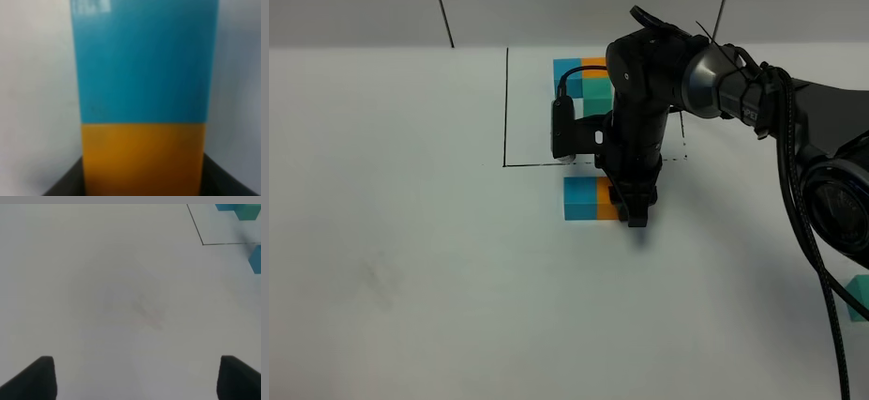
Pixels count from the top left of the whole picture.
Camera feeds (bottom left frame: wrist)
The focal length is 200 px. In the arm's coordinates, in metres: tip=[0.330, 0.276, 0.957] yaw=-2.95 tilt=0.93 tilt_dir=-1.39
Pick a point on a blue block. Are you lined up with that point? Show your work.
Blue block: pixel (256, 259)
Spot straight below the gripper: (127, 395)
Error right in the image ≈ 0.238 m
Error up in the image ≈ 0.230 m
Image right, in the arm's axes = (cos(yaw), sin(yaw)) = (cos(-2.95), sin(-2.95)) = (-0.982, -0.190)
Image up, in the arm's axes = (-sin(yaw), cos(yaw)) = (0.190, -0.982)
Move = error right · image right + error up · image up = 0.238 · (-0.982, -0.190) + 0.230 · (0.190, -0.982) = (-0.190, -0.271) m
Goal = tip + move = (0.330, 0.276) + (-0.190, -0.271) = (0.140, 0.005) m
Length of the move = √((-0.190)² + (-0.271)²) = 0.331 m
Lined up (within 0.02 m)? 0.331 ≥ 0.02, so no
